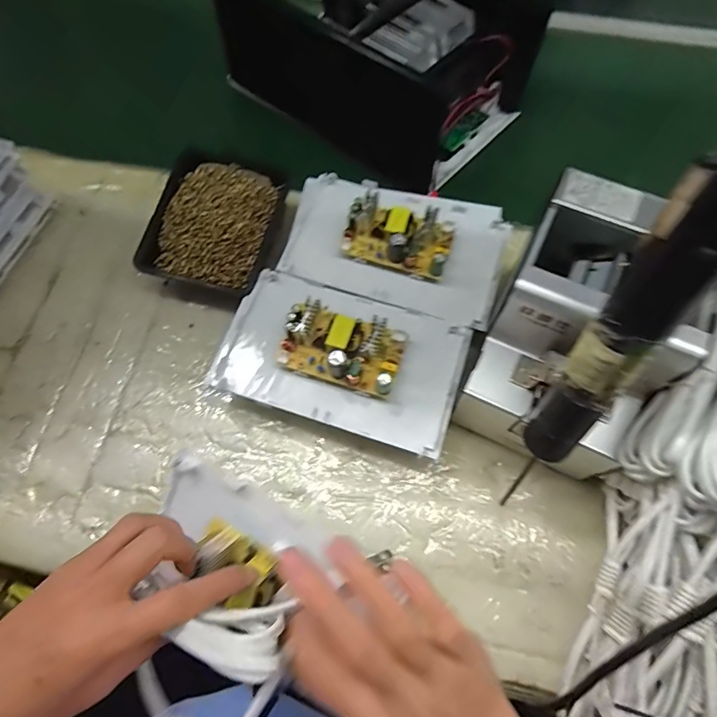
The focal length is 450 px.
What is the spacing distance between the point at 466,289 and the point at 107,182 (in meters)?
0.44

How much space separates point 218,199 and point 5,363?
0.863 ft

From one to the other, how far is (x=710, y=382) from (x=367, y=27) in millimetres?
499

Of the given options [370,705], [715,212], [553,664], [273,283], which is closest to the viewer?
[715,212]

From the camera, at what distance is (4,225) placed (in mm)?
451

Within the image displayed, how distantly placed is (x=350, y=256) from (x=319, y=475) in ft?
0.66

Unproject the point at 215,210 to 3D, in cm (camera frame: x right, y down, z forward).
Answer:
(-13.4, -13.9, 42.3)

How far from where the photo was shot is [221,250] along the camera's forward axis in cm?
42.1

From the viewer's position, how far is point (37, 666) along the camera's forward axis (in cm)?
22.2

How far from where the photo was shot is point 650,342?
235 mm

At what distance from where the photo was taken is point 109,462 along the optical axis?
1.298 feet

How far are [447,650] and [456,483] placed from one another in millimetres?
181

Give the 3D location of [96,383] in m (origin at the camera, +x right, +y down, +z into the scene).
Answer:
(-0.246, 0.023, 0.422)

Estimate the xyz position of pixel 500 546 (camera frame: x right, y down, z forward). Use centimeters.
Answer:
(11.5, 15.2, 36.5)

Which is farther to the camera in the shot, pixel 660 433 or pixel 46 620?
pixel 660 433

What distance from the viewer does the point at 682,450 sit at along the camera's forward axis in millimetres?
273

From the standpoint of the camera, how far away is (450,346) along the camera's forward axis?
38.6 cm

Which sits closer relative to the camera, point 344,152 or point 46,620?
point 46,620

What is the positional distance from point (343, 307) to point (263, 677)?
0.900 ft

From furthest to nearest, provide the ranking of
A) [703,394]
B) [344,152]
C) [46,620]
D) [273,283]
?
1. [344,152]
2. [273,283]
3. [703,394]
4. [46,620]

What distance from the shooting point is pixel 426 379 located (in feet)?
1.23

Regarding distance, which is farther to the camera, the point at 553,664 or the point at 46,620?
the point at 553,664

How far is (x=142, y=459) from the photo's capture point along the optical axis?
393 mm
